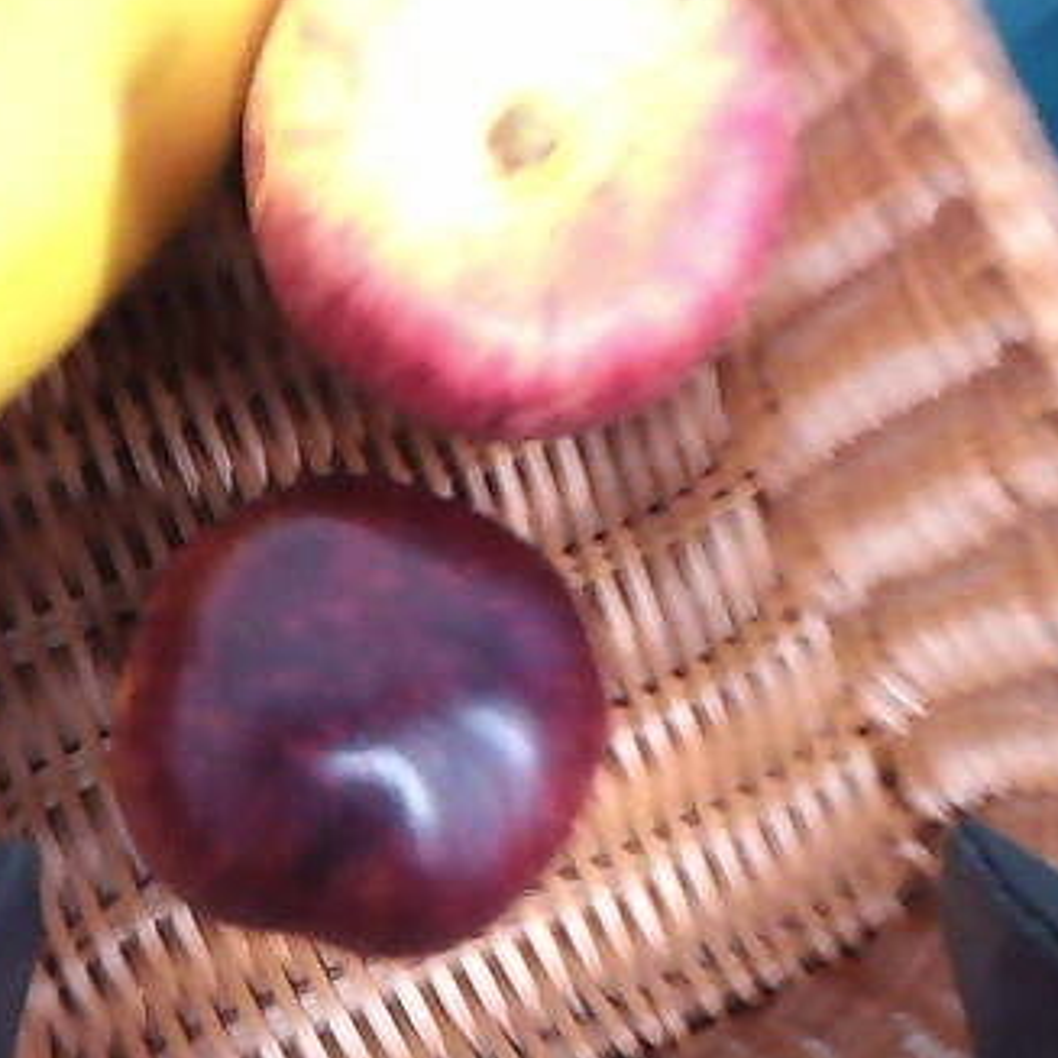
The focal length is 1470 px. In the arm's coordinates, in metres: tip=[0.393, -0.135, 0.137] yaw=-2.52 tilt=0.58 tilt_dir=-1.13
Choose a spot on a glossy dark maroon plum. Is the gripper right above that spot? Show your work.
Glossy dark maroon plum: at (360, 713)
Going straight down, the gripper lands at: (465, 865)
Gap right in the picture ≈ -0.012 m
Gap up in the picture ≈ 0.016 m
Picture right, in the arm's axes = (cos(yaw), sin(yaw)) = (cos(-2.52), sin(-2.52)) = (-0.813, -0.582)
Picture up, in the arm's axes = (-sin(yaw), cos(yaw)) = (0.582, -0.813)
Move = gap right × picture right + gap up × picture up = -0.012 × (-0.813, -0.582) + 0.016 × (0.582, -0.813) = (0.019, -0.006) m
Goal = tip + move = (0.393, -0.135) + (0.019, -0.006) = (0.412, -0.141) m
Length of the move = √(0.019² + (-0.006)²) = 0.01992 m
Lined up (within 0.02 m)? 0.01992 < 0.02, so yes
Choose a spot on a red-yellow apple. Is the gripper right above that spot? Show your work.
Red-yellow apple: at (512, 137)
Going straight down, the gripper lands at: (465, 865)
Gap right in the picture ≈ 0.004 m
Gap up in the picture ≈ 0.082 m
Picture right, in the arm's axes = (cos(yaw), sin(yaw)) = (cos(-2.52), sin(-2.52)) = (-0.813, -0.582)
Picture up, in the arm's axes = (-sin(yaw), cos(yaw)) = (0.582, -0.813)
Move = gap right × picture right + gap up × picture up = 0.004 × (-0.813, -0.582) + 0.082 × (0.582, -0.813) = (0.044, -0.069) m
Goal = tip + move = (0.393, -0.135) + (0.044, -0.069) = (0.437, -0.204) m
Length of the move = √(0.044² + (-0.069)²) = 0.082 m
Lined up (within 0.02 m)? 0.082 ≥ 0.02, so no
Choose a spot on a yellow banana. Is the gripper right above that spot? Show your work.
Yellow banana: at (1, 114)
Going straight down, the gripper lands at: (465, 865)
Gap right in the picture ≈ -0.057 m
Gap up in the picture ≈ 0.090 m
Picture right, in the arm's axes = (cos(yaw), sin(yaw)) = (cos(-2.52), sin(-2.52)) = (-0.813, -0.582)
Picture up, in the arm's axes = (-sin(yaw), cos(yaw)) = (0.582, -0.813)
Move = gap right × picture right + gap up × picture up = -0.057 × (-0.813, -0.582) + 0.090 × (0.582, -0.813) = (0.099, -0.040) m
Goal = tip + move = (0.393, -0.135) + (0.099, -0.040) = (0.492, -0.175) m
Length of the move = √(0.099² + (-0.040)²) = 0.107 m
Lined up (within 0.02 m)? 0.107 ≥ 0.02, so no
